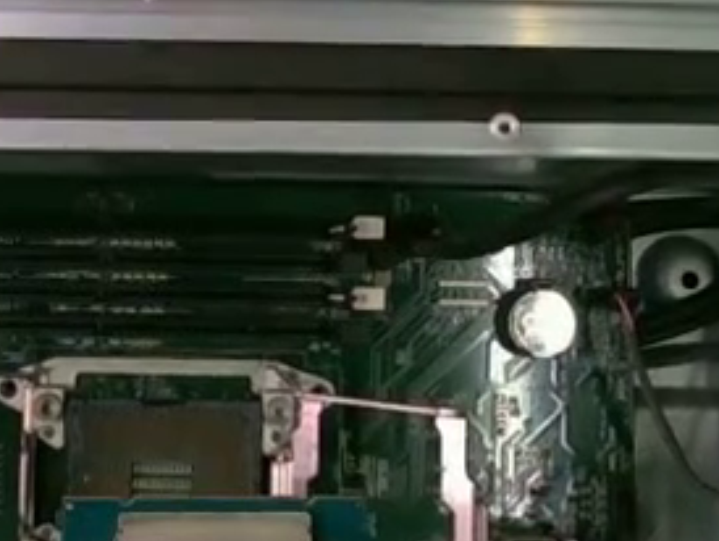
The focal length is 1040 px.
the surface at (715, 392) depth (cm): 35.9
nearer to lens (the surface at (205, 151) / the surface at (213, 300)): surface at (205, 151)
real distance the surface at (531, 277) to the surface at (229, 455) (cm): 10.7
